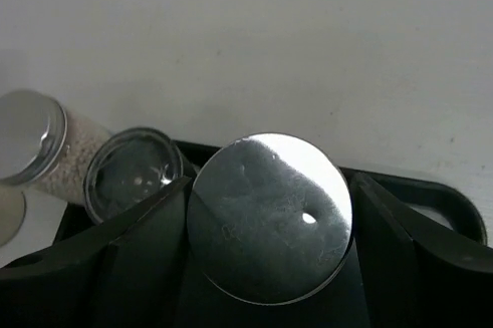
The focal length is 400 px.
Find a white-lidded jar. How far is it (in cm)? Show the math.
Pixel: (26, 141)
Edges: (20, 184), (54, 99)
Size in pixels = √((54 - 20)² + (184 - 99)²) = 92 px
Physical size ≈ 5.2 cm
Distance from the camera = focal length · physical size / size in pixels = 400 · 5.2 / 92 = 22.6 cm
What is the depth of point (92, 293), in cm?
7.2
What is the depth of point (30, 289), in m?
0.055
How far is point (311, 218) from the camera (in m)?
0.131
